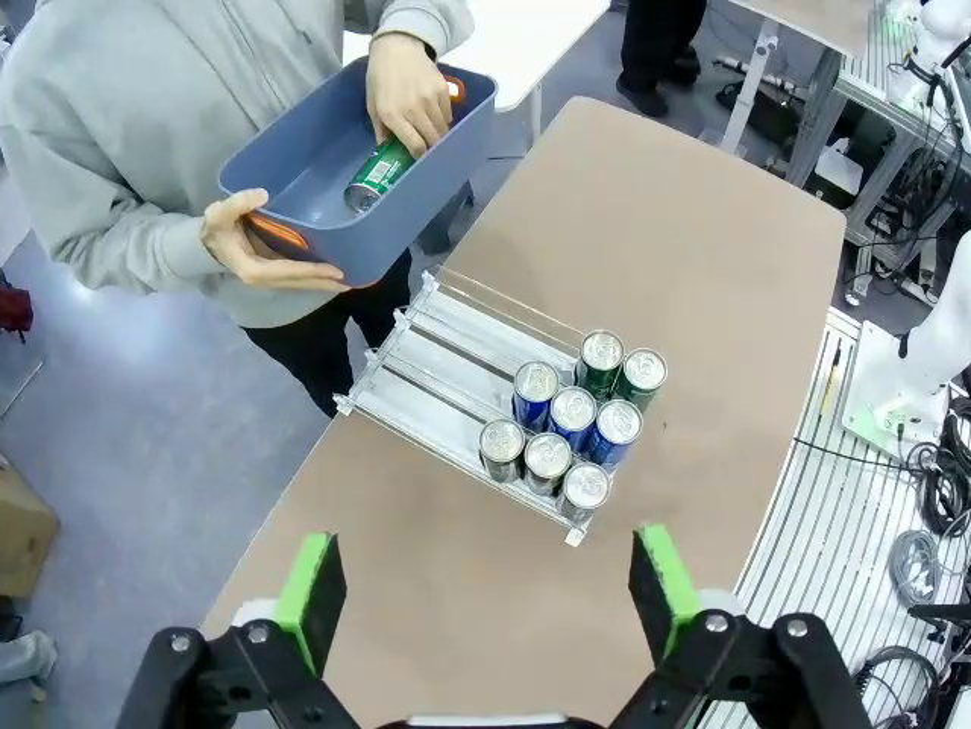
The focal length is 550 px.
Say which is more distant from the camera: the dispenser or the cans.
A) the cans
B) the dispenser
B

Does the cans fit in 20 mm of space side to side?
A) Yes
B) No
B

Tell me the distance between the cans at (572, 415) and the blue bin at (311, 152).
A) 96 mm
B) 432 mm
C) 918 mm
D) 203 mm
B

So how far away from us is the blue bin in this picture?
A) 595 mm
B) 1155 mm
A

